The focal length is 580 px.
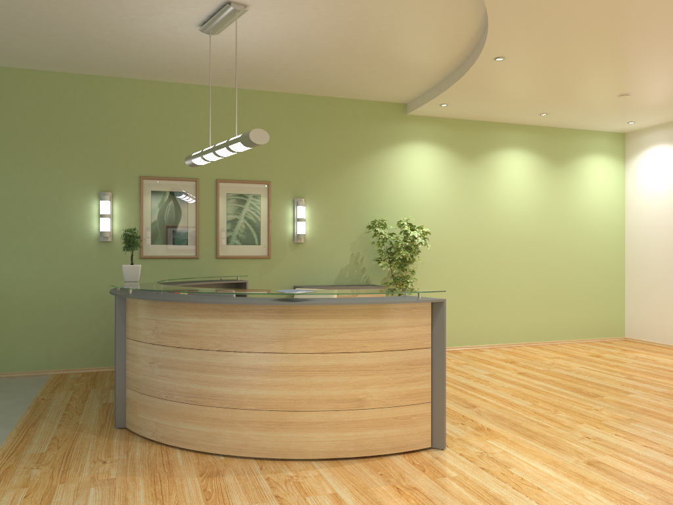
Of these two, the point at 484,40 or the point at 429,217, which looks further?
the point at 429,217

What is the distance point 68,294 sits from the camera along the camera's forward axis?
6783 millimetres

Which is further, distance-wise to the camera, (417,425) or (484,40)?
(484,40)

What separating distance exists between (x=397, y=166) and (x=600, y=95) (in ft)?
8.82

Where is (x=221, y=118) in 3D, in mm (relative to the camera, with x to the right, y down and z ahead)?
(-1455, -1688, 7354)

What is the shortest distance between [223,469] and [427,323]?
1.69m

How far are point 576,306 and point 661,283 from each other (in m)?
1.25

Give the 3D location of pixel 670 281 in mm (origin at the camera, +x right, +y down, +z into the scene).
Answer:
(4946, 433, 8626)

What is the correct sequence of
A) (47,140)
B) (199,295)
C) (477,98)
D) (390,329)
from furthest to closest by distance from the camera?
1. (477,98)
2. (47,140)
3. (199,295)
4. (390,329)

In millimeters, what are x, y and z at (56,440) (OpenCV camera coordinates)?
(-2093, 1405, 4363)

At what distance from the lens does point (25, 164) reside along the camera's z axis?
6643 millimetres

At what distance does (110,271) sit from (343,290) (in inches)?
155

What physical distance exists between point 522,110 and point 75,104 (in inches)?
225

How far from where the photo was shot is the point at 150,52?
240 inches

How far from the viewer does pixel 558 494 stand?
3.40 metres

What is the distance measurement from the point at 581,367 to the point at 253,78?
210 inches

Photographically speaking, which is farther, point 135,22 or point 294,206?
point 294,206

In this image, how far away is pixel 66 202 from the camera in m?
6.78

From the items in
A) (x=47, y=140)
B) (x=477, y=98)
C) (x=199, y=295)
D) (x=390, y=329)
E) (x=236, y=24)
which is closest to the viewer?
(x=390, y=329)

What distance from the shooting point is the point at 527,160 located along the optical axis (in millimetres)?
8833

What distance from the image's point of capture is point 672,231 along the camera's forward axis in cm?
860

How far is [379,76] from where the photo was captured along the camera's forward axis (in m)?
6.93

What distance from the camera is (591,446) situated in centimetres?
423
